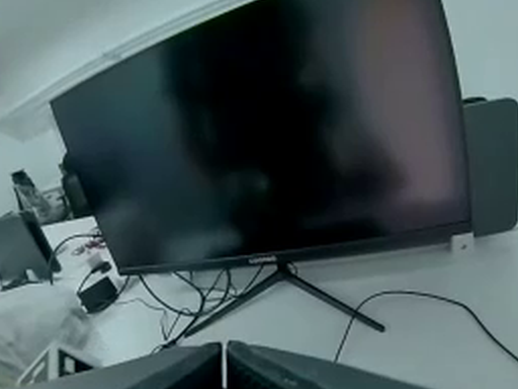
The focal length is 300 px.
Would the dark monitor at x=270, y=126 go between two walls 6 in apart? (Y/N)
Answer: N
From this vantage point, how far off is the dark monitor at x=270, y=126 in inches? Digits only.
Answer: 15.6
